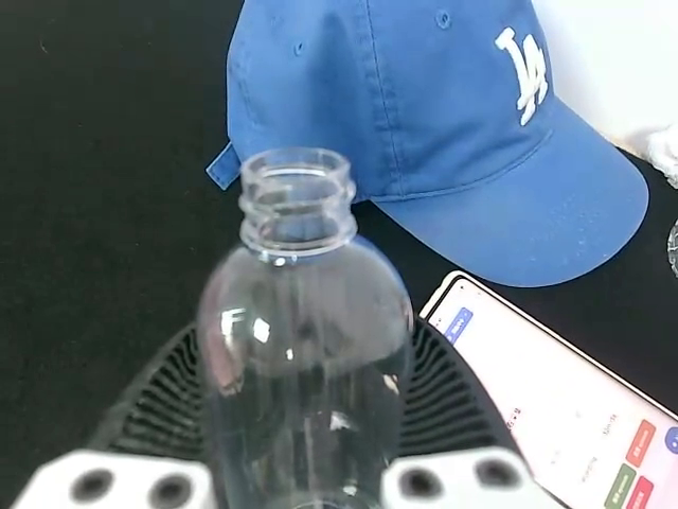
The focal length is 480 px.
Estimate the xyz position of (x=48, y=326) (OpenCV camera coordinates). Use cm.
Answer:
(-16.0, 3.8, 25.7)

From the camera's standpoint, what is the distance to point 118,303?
0.864 feet

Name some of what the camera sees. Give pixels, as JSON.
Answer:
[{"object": "upright open-necked clear bottle", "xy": [297, 265]}]

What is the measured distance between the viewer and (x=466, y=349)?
0.258m

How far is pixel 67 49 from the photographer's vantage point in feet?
1.110

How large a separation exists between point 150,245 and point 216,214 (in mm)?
41

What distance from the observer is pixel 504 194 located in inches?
11.83

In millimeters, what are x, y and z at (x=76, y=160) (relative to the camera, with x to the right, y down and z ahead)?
(-168, -59, 299)

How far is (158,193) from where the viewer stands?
29.1cm

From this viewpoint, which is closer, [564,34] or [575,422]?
[575,422]

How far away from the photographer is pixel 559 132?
32.0 cm

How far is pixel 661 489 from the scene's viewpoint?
0.239m

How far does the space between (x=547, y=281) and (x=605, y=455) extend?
95 millimetres

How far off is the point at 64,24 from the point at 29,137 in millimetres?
102

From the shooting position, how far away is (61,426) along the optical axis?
0.779ft

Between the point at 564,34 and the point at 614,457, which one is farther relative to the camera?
the point at 564,34

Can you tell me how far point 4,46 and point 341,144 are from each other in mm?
270
